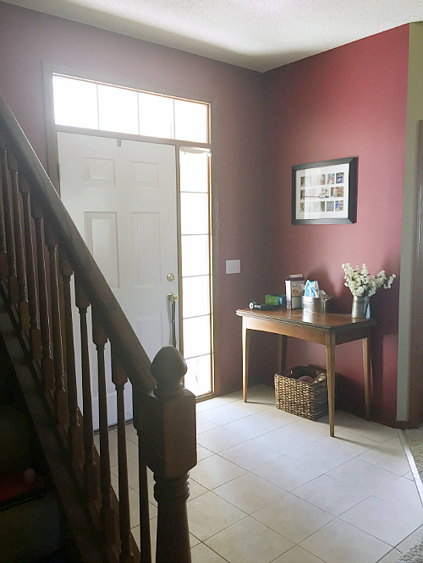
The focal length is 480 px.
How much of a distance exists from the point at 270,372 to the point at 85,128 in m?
2.61

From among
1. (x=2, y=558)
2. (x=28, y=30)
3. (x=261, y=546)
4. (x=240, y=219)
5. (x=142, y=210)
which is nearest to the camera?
(x=2, y=558)

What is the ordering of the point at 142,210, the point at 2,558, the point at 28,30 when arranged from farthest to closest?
1. the point at 142,210
2. the point at 28,30
3. the point at 2,558

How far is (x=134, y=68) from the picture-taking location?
3381 millimetres

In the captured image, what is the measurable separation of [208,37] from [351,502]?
3111 millimetres

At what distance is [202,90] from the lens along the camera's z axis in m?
3.77

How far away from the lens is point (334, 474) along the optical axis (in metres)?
2.80

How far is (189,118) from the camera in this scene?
3.79 m

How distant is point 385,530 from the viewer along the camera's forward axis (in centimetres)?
228

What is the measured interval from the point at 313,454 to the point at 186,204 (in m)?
2.07

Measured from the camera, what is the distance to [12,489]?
1.46 meters

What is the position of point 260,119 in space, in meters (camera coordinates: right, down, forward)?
(0.43, -1.44, 4.22)

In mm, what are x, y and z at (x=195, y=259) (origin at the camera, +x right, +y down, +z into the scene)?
(-129, -178, 3926)

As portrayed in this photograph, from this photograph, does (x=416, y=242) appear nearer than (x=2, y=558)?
No

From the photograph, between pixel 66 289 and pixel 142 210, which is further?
pixel 142 210

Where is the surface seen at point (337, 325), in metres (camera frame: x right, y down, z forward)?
(0.85, 0.30, 3.19)

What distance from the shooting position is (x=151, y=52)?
3457 mm

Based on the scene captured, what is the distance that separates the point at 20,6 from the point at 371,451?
350cm

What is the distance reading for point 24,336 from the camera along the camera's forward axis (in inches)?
69.8

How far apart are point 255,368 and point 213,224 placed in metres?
1.43

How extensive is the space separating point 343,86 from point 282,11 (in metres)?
0.87

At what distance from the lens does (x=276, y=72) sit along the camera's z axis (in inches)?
161

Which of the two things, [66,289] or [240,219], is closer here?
[66,289]
